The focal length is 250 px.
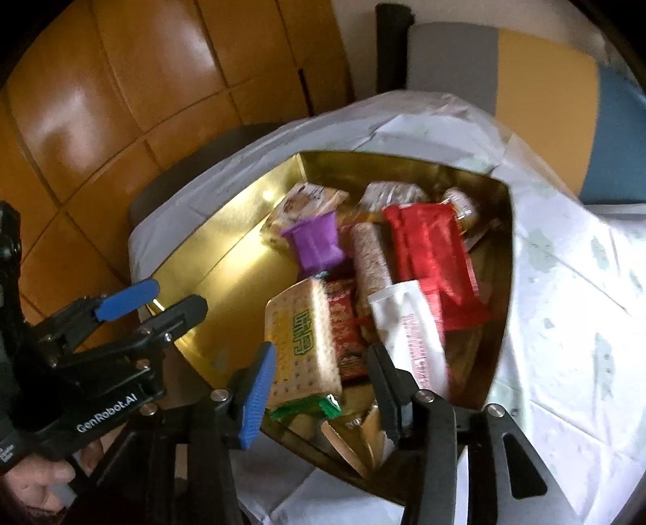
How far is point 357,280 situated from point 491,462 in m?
0.155

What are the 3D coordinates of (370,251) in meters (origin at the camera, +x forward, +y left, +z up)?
(0.187, -0.039, 0.024)

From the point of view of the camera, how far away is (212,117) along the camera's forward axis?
2.434ft

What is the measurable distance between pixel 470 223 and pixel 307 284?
157 mm

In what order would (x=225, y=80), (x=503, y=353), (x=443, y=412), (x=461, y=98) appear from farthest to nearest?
(x=225, y=80), (x=461, y=98), (x=503, y=353), (x=443, y=412)

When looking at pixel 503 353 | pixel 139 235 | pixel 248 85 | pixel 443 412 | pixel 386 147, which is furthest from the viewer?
pixel 248 85

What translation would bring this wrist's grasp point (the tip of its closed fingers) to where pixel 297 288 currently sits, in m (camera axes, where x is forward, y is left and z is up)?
(0.053, 0.018, 0.032)

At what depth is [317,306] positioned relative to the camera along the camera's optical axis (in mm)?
166

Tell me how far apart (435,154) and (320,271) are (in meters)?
0.290

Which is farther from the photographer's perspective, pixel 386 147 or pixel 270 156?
pixel 270 156

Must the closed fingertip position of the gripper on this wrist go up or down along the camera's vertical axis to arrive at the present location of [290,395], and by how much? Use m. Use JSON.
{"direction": "down", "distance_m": 0.030}

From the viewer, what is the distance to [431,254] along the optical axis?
0.161 meters

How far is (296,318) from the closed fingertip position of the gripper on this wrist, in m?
0.042

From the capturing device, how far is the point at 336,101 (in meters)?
1.101

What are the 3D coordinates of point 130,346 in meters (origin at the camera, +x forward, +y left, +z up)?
(0.088, 0.088, -0.030)

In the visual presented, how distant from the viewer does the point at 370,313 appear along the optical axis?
0.162 meters

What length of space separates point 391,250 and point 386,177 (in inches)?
5.22

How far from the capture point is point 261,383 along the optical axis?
0.089 m

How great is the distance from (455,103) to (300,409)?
0.906 metres

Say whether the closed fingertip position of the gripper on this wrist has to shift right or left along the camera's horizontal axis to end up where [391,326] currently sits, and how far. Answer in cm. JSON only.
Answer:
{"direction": "right", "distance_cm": 3.9}

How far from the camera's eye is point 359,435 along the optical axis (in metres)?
0.114

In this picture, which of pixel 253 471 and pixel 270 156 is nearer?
pixel 253 471

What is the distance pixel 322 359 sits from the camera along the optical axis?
0.140 metres

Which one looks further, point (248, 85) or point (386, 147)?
point (248, 85)

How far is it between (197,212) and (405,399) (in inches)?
16.53

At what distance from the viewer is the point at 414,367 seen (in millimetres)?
119

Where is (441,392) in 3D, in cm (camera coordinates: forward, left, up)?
(11.2, -6.4, -5.8)
